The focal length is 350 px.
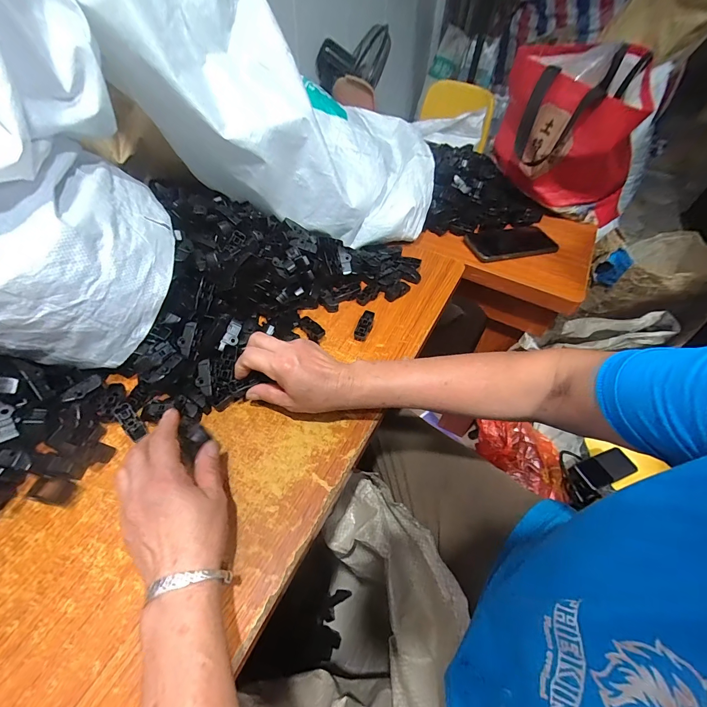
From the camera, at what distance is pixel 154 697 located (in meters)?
0.219

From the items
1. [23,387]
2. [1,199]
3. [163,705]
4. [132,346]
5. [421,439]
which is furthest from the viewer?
[421,439]

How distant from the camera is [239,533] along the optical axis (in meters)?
0.335

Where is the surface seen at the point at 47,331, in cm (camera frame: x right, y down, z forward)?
(-30.1, -2.2, 34.1)

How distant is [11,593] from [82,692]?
0.354 ft

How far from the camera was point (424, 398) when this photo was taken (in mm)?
373

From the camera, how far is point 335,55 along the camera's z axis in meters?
1.426

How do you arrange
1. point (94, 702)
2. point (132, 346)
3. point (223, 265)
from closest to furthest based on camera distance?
point (94, 702) < point (132, 346) < point (223, 265)

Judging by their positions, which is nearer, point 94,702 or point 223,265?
point 94,702

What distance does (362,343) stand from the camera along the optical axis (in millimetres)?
494

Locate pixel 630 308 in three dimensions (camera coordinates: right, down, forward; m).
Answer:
(0.624, -0.101, 0.782)

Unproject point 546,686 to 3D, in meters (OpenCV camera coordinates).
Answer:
(0.128, 0.221, 0.230)

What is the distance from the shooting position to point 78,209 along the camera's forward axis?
0.345 meters

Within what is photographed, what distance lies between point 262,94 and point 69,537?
56.0cm

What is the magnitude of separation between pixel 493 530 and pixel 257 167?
58.0cm

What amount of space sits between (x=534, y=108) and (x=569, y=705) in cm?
87.3

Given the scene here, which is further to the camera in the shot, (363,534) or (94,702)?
(363,534)

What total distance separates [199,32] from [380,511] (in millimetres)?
631

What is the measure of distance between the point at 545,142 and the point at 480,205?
160 mm

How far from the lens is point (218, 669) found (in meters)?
0.233

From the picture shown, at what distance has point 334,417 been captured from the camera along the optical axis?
417 mm

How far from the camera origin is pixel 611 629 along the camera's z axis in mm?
217

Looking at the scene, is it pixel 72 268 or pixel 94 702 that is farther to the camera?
pixel 72 268
